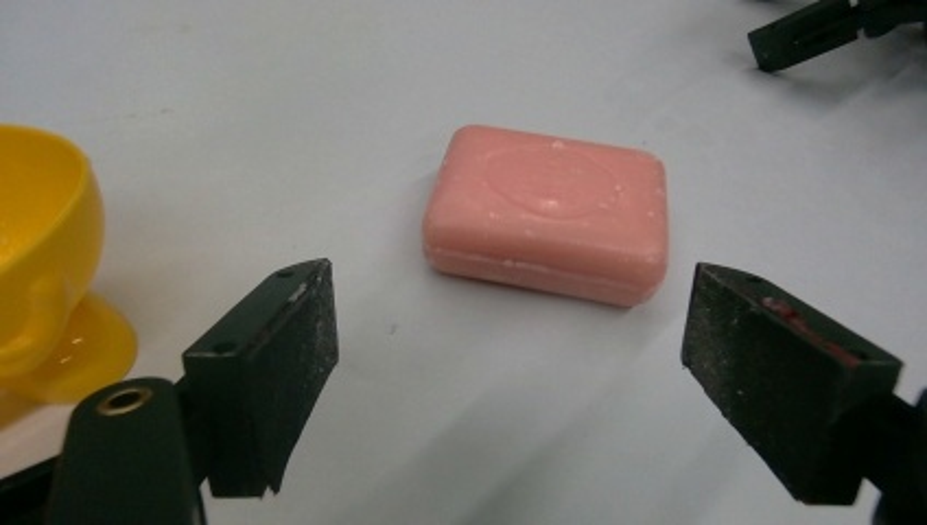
The real width of the pink soap bar near (545, 215) is roughly 7.4 centimetres.
The camera sees the pink soap bar near (545, 215) at a depth of 14.7 centimetres.
